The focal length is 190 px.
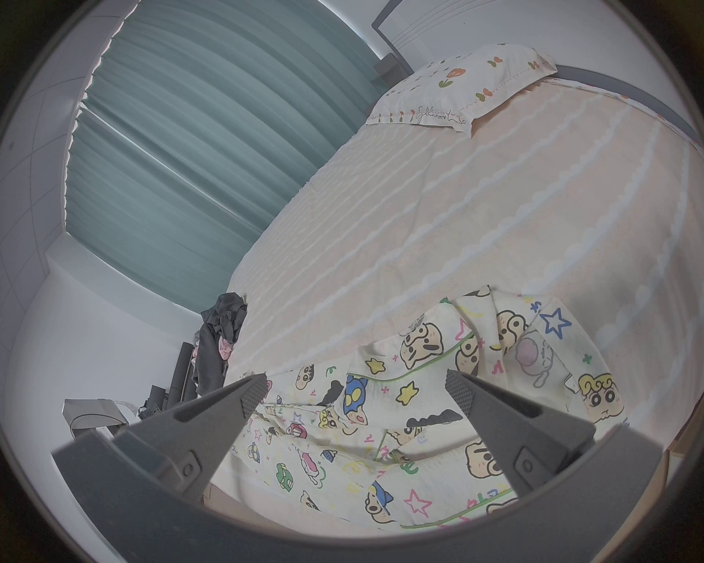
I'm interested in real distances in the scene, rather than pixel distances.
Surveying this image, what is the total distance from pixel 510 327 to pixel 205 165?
73.64 inches

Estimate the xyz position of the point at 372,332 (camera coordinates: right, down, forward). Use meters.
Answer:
(0.027, 0.067, 0.247)

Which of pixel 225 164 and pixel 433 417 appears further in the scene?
pixel 225 164

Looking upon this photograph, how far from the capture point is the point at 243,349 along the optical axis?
1.786ft

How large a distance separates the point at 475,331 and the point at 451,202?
0.200 m

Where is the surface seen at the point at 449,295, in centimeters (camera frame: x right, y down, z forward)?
(10.9, 1.5, 19.7)

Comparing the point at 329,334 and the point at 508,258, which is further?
the point at 329,334

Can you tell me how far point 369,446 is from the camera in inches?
6.68

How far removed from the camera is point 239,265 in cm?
150.3

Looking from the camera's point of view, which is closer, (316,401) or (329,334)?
(316,401)

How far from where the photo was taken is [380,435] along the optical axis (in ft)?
0.557

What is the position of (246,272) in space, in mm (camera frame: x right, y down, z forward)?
(-630, -57, 1054)

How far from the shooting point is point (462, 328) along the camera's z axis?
14.3cm

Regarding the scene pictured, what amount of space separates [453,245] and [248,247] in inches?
74.19

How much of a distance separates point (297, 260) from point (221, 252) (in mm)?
1632

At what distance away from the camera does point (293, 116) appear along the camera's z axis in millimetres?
1042

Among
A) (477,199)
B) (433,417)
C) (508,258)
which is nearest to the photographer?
(433,417)

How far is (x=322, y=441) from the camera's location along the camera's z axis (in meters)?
0.198

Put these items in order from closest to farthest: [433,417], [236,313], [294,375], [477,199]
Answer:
[433,417] → [477,199] → [294,375] → [236,313]

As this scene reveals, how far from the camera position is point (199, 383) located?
508mm

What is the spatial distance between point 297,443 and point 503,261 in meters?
0.340

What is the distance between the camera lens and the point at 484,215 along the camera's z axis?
203 mm

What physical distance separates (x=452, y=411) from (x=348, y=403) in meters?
0.102
